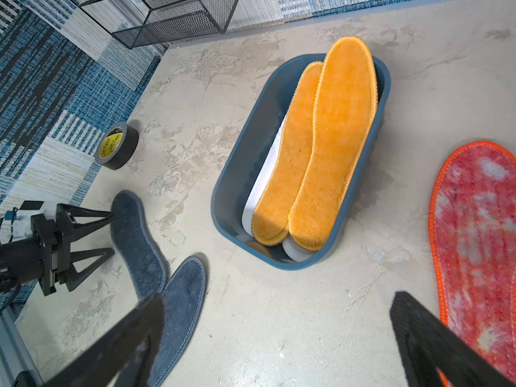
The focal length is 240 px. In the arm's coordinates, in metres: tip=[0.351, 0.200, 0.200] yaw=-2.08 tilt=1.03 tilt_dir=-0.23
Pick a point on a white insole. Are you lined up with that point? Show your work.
White insole: pixel (262, 184)
Going straight down, the gripper lands at: (355, 314)
Error right in the image ≈ -0.101 m
Error up in the image ≈ 0.148 m
Image right, in the arm's axes = (cos(yaw), sin(yaw)) = (cos(-2.08), sin(-2.08)) = (-0.487, -0.873)
Image up, in the arm's axes = (-sin(yaw), cos(yaw)) = (0.873, -0.487)
Move = error right × image right + error up × image up = -0.101 × (-0.487, -0.873) + 0.148 × (0.873, -0.487) = (0.178, 0.016) m
Goal = tip + move = (0.351, 0.200) + (0.178, 0.016) = (0.529, 0.216) m
Distance to move = √(0.178² + 0.016²) = 0.179 m
Lined up (within 0.02 m)? 0.179 ≥ 0.02, so no
